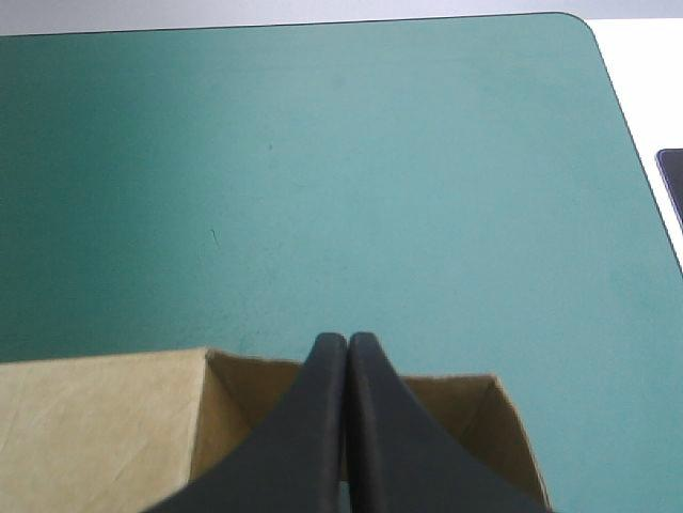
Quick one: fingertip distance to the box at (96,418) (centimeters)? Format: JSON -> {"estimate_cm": 10.4}
